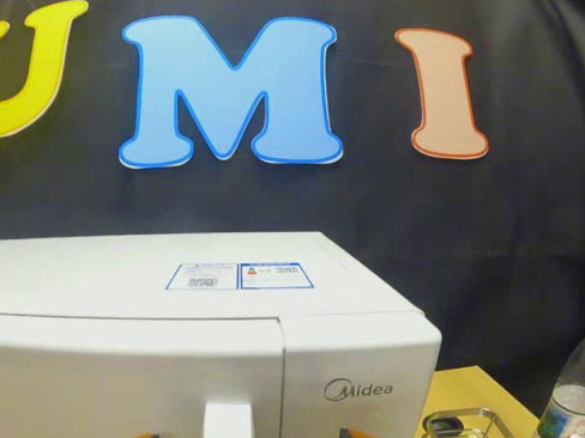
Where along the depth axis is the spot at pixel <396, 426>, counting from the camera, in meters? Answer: 0.149 meters
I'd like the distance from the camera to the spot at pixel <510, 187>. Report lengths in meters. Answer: 0.634 meters
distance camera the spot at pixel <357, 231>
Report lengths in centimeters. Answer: 61.6 centimeters
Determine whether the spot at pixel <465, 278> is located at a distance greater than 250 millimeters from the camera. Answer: yes
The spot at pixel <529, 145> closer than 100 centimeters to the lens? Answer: yes
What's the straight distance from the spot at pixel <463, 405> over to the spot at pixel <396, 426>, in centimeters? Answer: 35.8 centimeters
